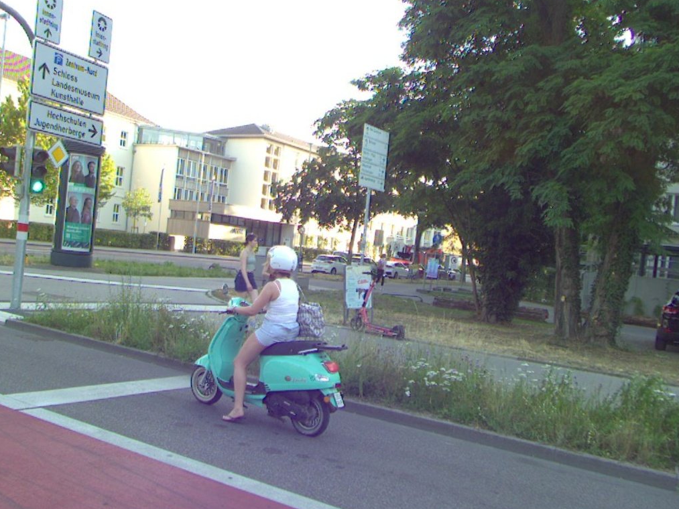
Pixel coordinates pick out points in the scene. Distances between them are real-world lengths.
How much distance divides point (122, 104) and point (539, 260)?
2582 inches

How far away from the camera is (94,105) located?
509 inches

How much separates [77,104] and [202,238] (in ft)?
170

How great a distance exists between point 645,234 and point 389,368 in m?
8.50

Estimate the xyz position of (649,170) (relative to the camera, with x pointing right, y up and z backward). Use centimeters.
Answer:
(658, 174, -1517)

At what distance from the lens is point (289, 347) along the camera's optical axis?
6157mm

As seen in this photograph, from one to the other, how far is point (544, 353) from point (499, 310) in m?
8.51

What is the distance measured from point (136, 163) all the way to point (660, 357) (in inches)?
2619

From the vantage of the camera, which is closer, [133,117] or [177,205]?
[177,205]

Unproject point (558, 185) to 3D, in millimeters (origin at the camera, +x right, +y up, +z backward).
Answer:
(4506, 1384, -14491)

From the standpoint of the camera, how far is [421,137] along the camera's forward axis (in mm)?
18904

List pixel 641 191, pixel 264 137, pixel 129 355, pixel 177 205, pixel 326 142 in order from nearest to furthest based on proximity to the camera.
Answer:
pixel 129 355, pixel 641 191, pixel 326 142, pixel 177 205, pixel 264 137

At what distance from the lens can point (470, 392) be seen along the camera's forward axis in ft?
25.6

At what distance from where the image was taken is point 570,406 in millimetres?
7339

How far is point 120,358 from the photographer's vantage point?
29.5ft

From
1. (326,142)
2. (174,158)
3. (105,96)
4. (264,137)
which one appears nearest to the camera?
(105,96)

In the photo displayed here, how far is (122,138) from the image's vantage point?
72671 mm

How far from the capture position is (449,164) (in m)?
20.6

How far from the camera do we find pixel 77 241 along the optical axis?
75.8 ft

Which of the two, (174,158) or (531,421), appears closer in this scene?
(531,421)

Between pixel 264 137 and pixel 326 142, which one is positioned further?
pixel 264 137

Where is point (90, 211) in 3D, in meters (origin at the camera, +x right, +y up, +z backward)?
(-9.15, 1.50, -23.33)

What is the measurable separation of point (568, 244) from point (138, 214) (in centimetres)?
4931
